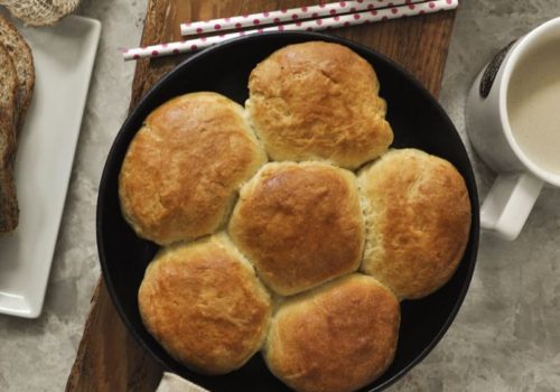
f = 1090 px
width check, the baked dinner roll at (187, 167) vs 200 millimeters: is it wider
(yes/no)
no

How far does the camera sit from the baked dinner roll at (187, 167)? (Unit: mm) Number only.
574

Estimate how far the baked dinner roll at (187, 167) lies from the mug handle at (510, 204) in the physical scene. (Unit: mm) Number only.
191

